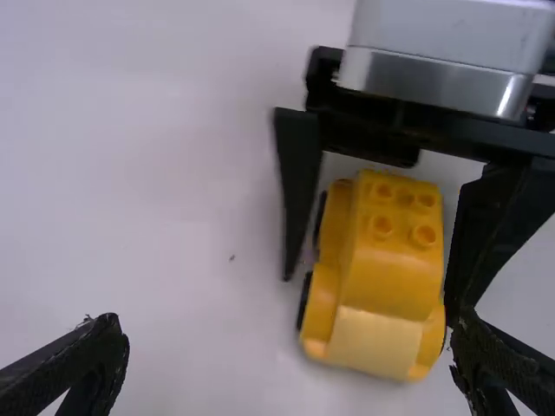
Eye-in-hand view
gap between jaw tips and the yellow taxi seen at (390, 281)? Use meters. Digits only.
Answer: 0.045
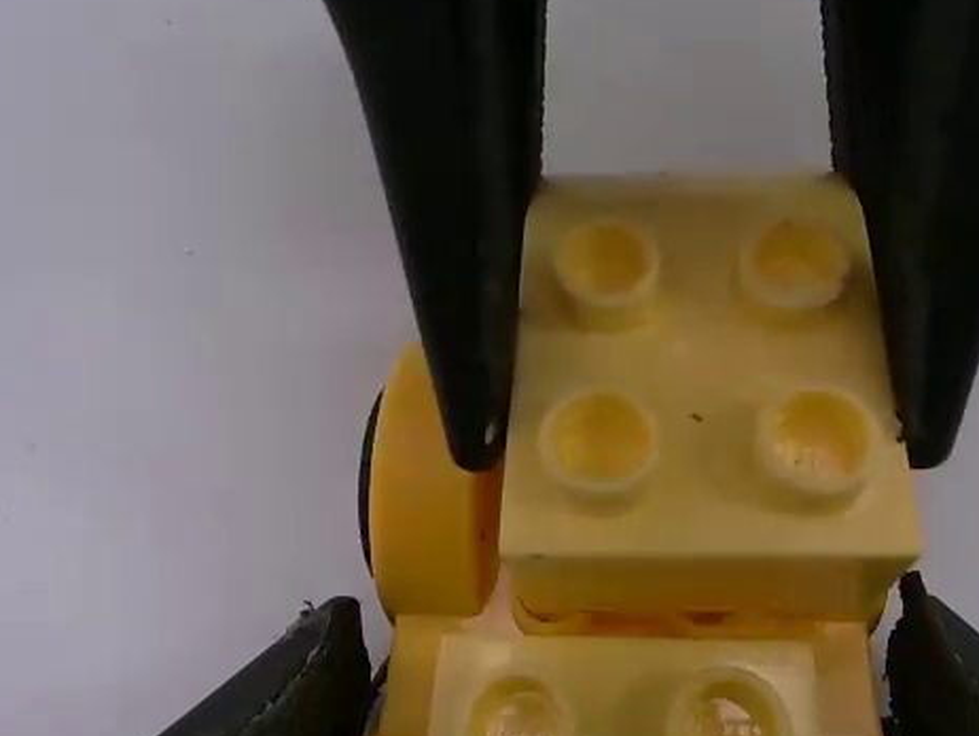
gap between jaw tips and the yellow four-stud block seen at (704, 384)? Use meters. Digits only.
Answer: 0.041
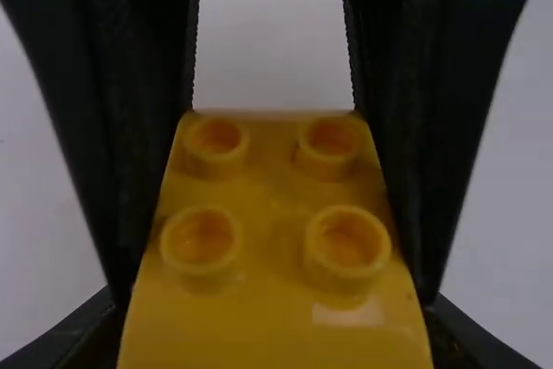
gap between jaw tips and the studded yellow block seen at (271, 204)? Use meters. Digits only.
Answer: 0.052
